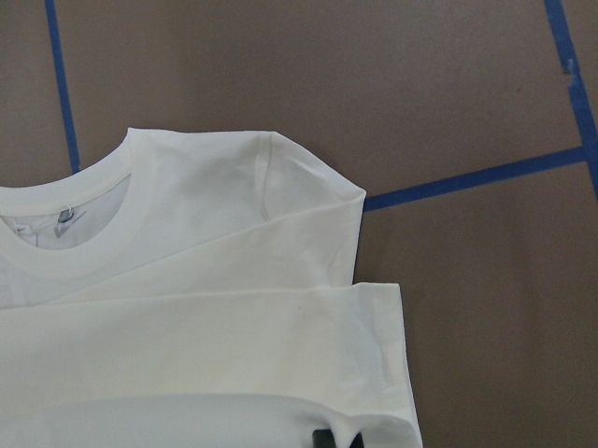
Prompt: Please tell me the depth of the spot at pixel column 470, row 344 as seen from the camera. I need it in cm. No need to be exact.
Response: ~30 centimeters

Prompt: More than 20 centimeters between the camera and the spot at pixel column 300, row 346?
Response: yes

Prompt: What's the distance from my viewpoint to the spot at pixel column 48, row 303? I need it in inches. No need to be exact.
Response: ~15 inches

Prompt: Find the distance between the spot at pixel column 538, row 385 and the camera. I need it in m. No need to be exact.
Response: ~0.28 meters

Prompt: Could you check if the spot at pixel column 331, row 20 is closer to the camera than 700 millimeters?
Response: yes

